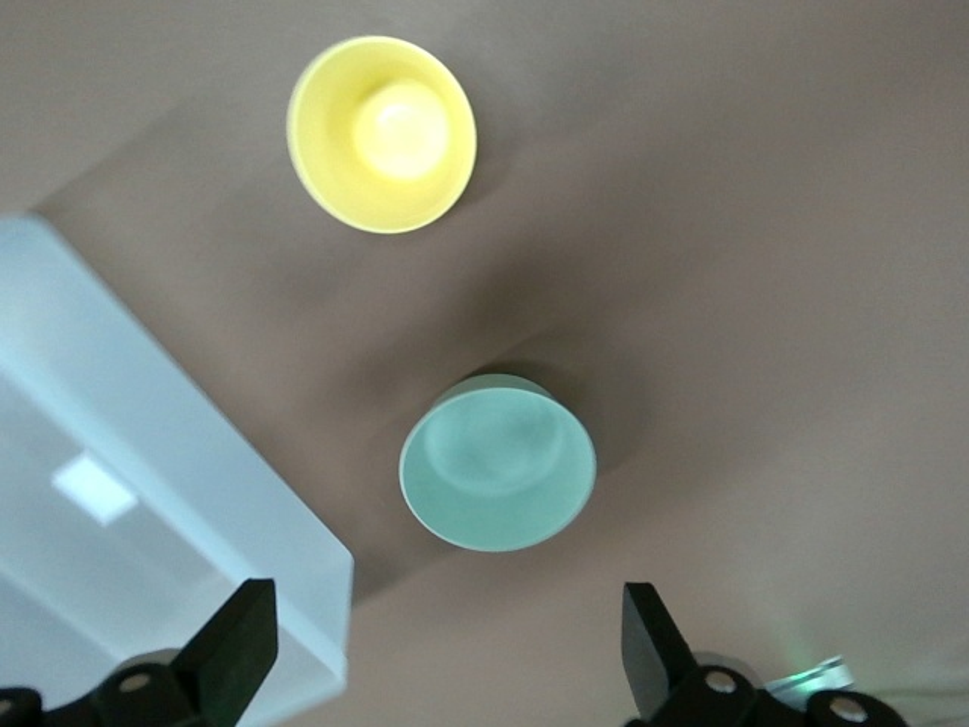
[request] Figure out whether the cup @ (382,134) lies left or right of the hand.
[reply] left
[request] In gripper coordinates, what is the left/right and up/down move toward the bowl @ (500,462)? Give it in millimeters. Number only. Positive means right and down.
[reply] (18, 25)
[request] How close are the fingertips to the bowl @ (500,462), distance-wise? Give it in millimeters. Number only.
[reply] 251
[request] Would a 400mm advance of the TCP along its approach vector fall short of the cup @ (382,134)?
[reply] No
